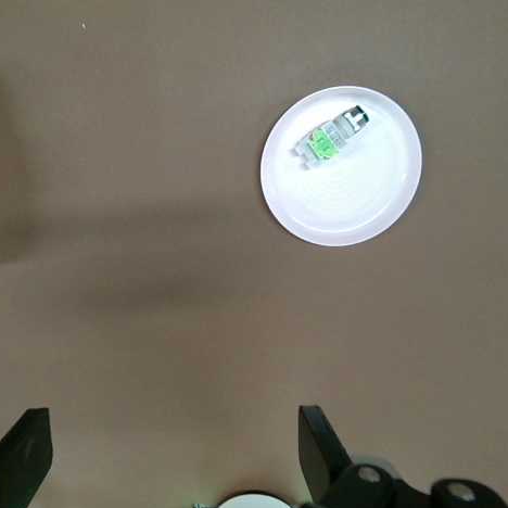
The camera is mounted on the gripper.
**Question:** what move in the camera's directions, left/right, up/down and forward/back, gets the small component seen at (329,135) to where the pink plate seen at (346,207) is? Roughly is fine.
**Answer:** 1 inch right, then 3 inches down, then 2 inches forward

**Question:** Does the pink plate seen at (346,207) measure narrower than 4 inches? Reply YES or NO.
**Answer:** NO

